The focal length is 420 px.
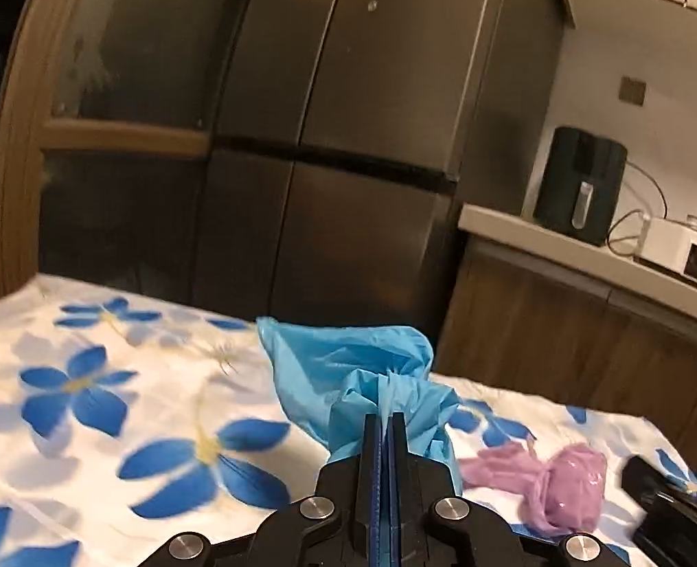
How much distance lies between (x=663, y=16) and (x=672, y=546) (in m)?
1.30

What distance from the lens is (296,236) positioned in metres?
0.93

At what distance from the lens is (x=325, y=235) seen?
0.89 metres

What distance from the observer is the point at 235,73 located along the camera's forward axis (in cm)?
102.0

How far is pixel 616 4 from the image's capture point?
80.5 cm

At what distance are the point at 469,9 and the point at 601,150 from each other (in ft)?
1.81

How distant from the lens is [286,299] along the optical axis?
0.97 m

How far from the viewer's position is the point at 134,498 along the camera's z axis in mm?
167

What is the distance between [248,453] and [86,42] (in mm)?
1056

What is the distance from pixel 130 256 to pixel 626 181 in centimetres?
149.5

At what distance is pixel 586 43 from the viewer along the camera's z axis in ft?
3.53

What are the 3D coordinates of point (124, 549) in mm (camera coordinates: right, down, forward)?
(-102, 112, 136)

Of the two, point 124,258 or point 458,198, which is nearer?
point 458,198

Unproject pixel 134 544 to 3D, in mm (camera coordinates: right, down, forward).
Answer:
(-99, 112, 141)

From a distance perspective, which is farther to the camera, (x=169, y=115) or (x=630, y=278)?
(x=169, y=115)

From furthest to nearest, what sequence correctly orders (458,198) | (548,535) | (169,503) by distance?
(458,198) > (548,535) > (169,503)

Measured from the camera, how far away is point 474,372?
0.87 m
